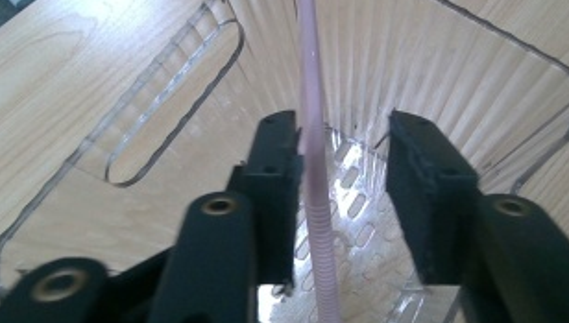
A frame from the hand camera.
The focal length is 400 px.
distance camera to the surface at <377, 259>	182 mm
depth at the surface at <387, 292>	177 mm
larger camera distance the surface at <56, 24> or the surface at <52, 192>	the surface at <56, 24>
sensor-to-surface at <169, 35> distance	245 mm
the surface at <43, 187> depth	223 mm
the surface at <93, 113> z-depth	236 mm
distance between the surface at <169, 35> and the surface at <377, 259>	176 mm
